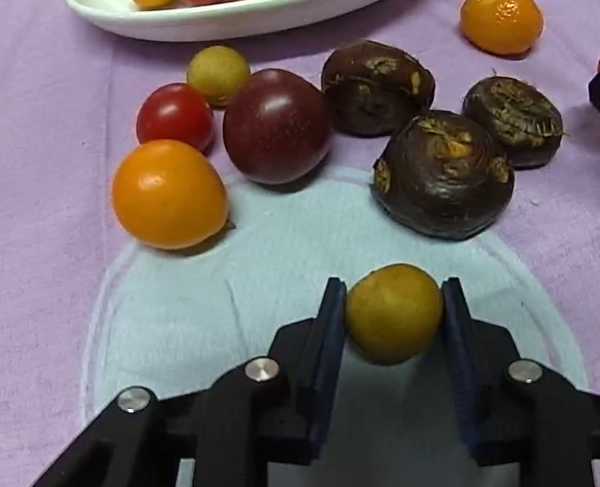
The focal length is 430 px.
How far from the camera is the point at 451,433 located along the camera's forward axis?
0.354 feet

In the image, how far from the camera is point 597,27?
0.183m

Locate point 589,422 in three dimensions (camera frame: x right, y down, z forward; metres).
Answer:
(0.047, 0.034, 0.058)

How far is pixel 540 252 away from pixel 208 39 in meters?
0.168

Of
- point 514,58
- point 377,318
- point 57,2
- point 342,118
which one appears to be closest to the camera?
point 377,318

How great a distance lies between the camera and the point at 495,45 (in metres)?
0.176

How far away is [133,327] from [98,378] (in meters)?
0.022

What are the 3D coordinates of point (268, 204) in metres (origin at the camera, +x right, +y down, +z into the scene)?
(-0.011, -0.014, 0.150)

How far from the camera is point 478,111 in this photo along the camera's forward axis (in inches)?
5.60

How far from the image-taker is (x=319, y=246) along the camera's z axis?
14.1 centimetres

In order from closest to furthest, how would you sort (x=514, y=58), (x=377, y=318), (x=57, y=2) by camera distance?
1. (x=377, y=318)
2. (x=514, y=58)
3. (x=57, y=2)

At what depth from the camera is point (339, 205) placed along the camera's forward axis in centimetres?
14.8

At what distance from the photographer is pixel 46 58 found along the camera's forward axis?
209 millimetres

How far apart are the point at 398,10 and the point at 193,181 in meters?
0.156

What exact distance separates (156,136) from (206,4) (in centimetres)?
10.3

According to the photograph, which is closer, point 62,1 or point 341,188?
point 341,188

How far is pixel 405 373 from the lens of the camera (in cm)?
11.9

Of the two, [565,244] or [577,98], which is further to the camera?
[577,98]

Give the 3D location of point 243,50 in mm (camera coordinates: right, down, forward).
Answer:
(-31, -92, 193)

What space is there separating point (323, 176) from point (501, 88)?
0.251ft

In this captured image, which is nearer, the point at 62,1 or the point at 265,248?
the point at 265,248

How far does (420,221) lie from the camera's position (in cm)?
12.9

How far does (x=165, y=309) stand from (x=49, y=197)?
77 millimetres
